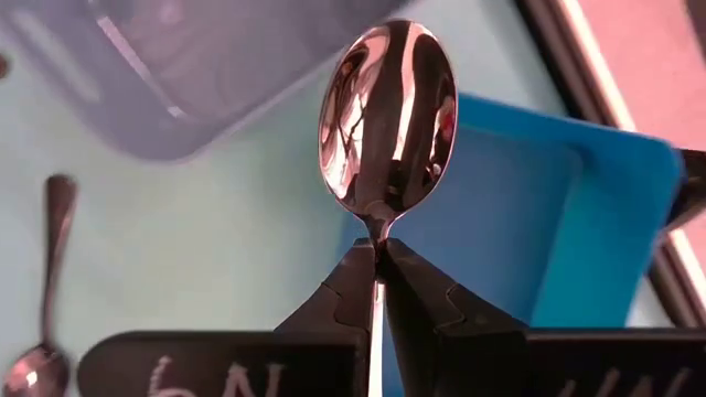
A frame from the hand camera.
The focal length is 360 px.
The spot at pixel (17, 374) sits 236 millimeters from the camera.
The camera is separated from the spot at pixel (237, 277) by 256 millimeters.
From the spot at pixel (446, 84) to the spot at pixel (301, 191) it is 167 millimeters.
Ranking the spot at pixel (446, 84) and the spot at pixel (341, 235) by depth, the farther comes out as the spot at pixel (341, 235).
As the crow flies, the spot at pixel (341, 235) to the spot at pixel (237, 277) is 80 millimeters.
